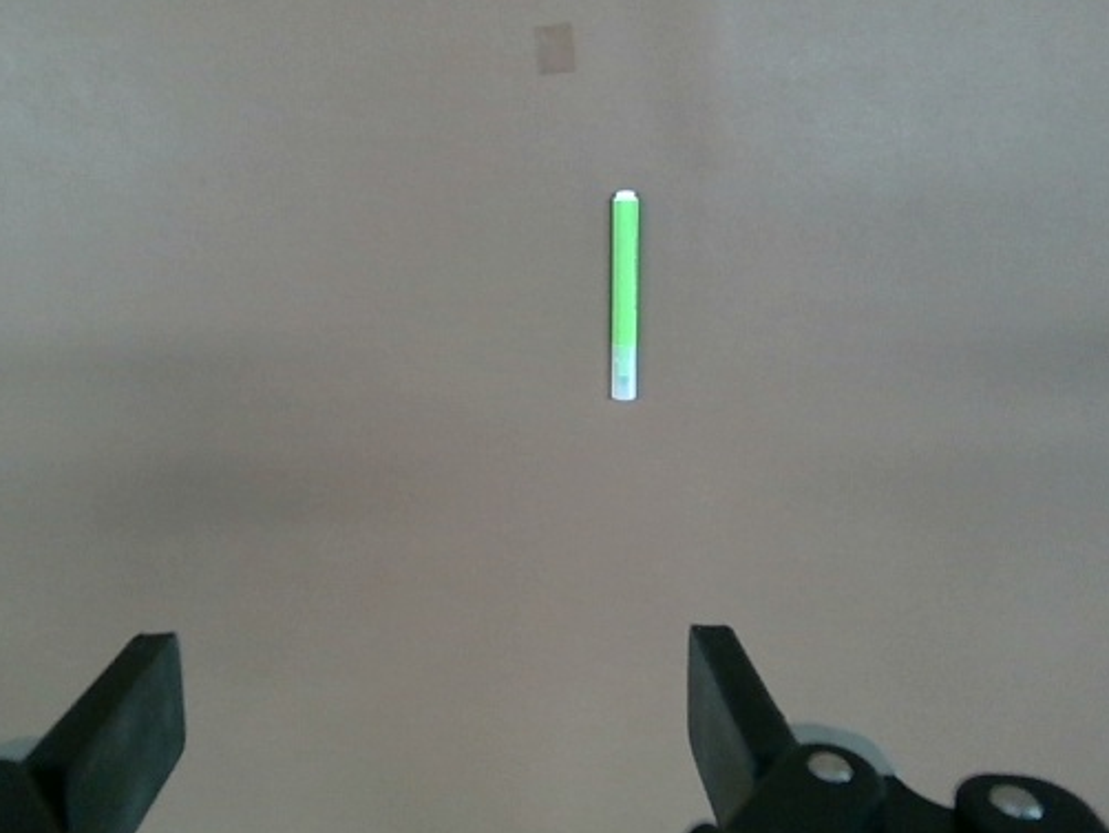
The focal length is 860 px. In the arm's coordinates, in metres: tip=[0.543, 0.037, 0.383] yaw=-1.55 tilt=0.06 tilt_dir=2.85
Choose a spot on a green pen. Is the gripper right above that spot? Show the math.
Green pen: at (626, 202)
Going straight down, the gripper lands at: (488, 328)
Gap right in the picture ≈ 0.087 m
Gap up in the picture ≈ 0.079 m
Picture right, in the arm's axes = (cos(yaw), sin(yaw)) = (cos(-1.55), sin(-1.55)) = (0.021, -1.000)
Picture up, in the arm's axes = (-sin(yaw), cos(yaw)) = (1.000, 0.021)
Move = gap right × picture right + gap up × picture up = 0.087 × (0.021, -1.000) + 0.079 × (1.000, 0.021) = (0.081, -0.085) m
New position = tip + move = (0.543, 0.037) + (0.081, -0.085) = (0.624, -0.048) m
Length of the move = √(0.081² + (-0.085)²) = 0.117 m
Lined up (within 0.02 m)? 0.117 ≥ 0.02, so no
